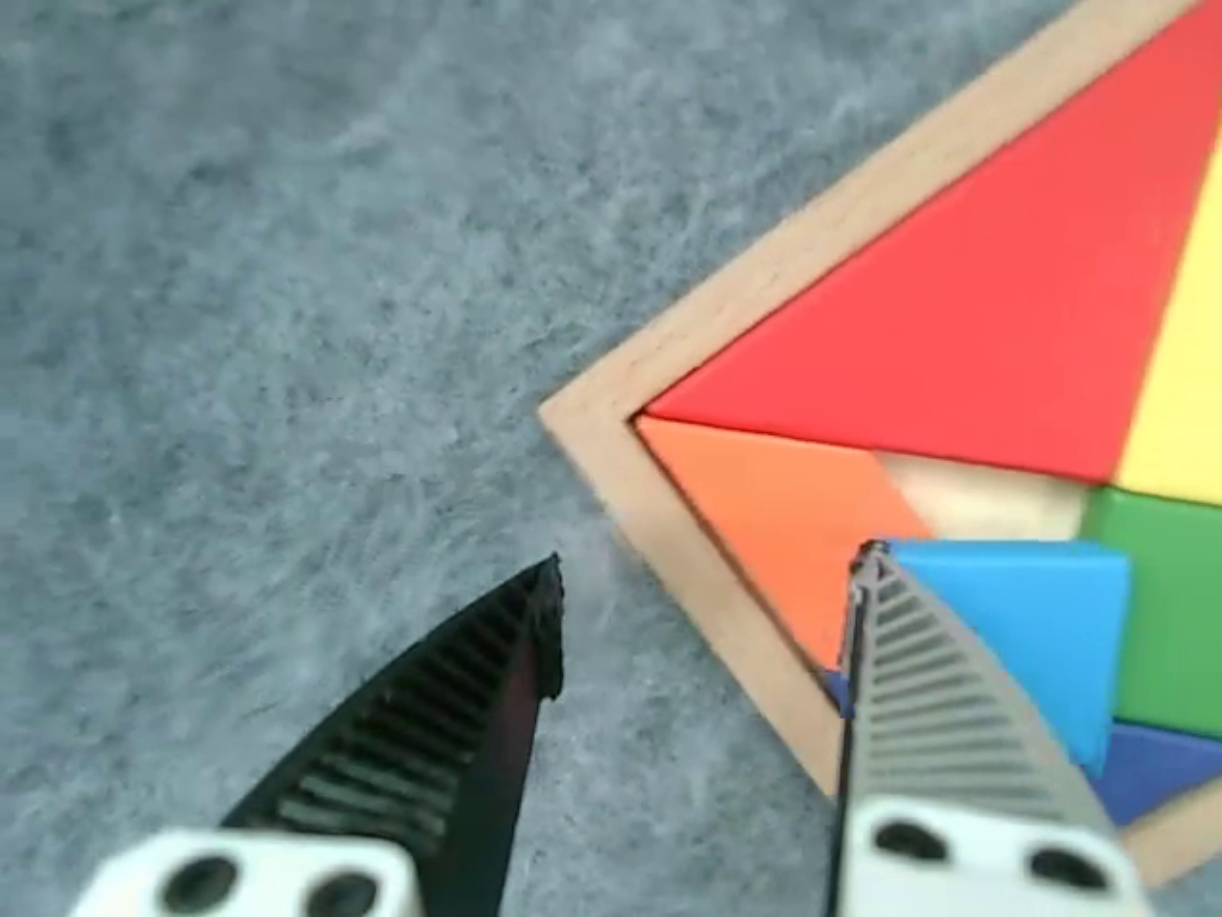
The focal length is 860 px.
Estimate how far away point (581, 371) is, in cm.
14.1
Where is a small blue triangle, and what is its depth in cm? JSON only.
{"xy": [1045, 602], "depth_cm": 12.1}
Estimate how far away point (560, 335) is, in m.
0.141
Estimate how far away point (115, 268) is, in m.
0.148
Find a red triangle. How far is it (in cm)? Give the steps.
Location: (986, 333)
Edges: (931, 201), (1118, 459)
Span in pixels = √((1118 − 931)² + (459 − 201)²) = 319 px
Real span ≈ 4.6 cm
Distance = focal length × real span ÷ span in pixels = 860 × 4.6 ÷ 319 = 12.4 cm
